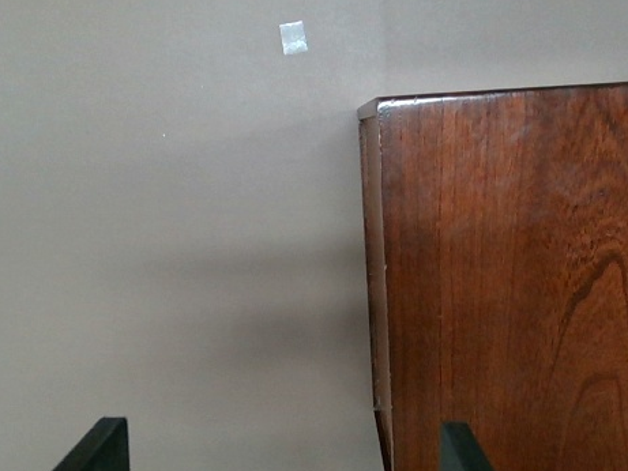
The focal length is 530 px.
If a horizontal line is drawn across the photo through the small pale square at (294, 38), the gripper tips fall below it.
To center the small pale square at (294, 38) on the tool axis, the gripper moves 1.5 centimeters to the left and 22.5 centimeters up.
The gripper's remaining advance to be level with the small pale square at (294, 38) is 38.8 centimeters.
